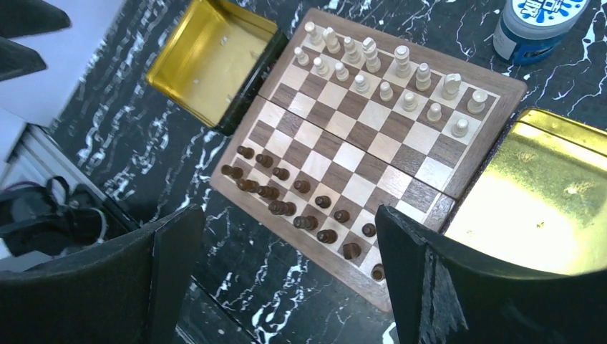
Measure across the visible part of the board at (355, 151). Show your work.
True size ≈ 28.3 cm
Opposite edges: (296, 248), (419, 47)
Size in pixels = √((419 - 296)² + (248 - 47)²) = 236 px
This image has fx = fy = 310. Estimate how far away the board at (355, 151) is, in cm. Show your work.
Distance = focal length · true size / size in pixels = 310 · 28.3 / 236 = 37.2 cm
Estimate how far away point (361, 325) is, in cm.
36.2
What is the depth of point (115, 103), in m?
0.57
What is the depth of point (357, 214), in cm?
36.0
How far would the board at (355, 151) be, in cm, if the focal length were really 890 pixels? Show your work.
Distance = focal length · true size / size in pixels = 890 · 28.3 / 236 = 106.7 cm
